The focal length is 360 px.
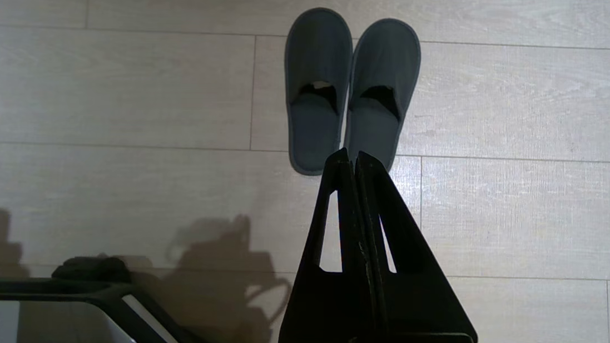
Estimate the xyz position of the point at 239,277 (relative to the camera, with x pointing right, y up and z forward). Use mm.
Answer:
(-105, -170, 581)

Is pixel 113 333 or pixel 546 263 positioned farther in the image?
pixel 546 263

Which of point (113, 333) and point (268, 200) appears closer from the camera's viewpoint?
point (113, 333)

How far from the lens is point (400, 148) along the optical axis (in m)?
0.590

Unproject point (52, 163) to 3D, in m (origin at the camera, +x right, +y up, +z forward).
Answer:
(-0.413, 0.014, 0.603)

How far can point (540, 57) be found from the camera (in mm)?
590

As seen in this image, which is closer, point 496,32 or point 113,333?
point 113,333

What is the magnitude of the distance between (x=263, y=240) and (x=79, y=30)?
1.530 ft

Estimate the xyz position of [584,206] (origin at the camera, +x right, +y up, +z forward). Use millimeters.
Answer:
(471, -59, 572)

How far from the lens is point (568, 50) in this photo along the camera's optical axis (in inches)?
23.17

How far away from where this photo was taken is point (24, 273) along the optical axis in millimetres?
589

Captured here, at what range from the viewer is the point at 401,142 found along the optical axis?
59.0 centimetres

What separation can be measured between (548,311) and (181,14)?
0.788m

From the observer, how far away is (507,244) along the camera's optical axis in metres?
0.572

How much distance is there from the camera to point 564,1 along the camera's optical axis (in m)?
0.593

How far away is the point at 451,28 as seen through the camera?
0.598 metres

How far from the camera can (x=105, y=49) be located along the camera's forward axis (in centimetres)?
61.4

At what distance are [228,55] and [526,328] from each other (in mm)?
669

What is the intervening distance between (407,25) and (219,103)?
33.6 centimetres

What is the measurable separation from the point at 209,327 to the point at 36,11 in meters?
0.598

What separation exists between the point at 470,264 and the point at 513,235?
87 millimetres
